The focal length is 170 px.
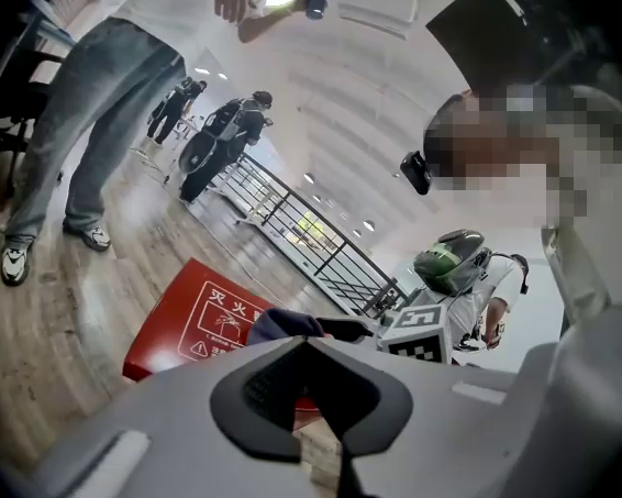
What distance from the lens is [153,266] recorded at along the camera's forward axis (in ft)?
2.307

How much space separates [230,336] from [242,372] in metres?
0.158

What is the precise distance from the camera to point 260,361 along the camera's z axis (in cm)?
7.0

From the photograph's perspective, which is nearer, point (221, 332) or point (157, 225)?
point (221, 332)

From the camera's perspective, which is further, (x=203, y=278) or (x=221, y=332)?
(x=203, y=278)

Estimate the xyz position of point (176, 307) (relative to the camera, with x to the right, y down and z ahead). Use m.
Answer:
(-0.160, 0.068, 0.157)

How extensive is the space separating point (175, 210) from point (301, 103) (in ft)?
13.878

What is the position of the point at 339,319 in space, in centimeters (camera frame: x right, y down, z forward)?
(4.9, 12.1, 27.0)

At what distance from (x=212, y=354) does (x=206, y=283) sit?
11.4 centimetres

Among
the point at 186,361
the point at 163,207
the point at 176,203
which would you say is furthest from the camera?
the point at 176,203

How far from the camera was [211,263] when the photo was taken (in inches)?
46.85

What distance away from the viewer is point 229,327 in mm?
197

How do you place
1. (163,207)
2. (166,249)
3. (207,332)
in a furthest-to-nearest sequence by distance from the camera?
(163,207) → (166,249) → (207,332)

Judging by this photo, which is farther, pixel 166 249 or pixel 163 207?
pixel 163 207

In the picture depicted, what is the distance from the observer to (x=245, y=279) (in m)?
1.405

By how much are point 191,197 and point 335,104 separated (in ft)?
12.085

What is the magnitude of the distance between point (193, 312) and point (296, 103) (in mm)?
5154

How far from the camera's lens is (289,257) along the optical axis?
3.055 metres

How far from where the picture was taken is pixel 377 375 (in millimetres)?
58

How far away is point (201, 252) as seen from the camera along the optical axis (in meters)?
1.192

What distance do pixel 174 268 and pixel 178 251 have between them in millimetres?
206

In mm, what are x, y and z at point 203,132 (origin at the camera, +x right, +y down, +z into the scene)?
(-1049, -1183, 1298)

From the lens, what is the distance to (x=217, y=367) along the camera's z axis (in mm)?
59
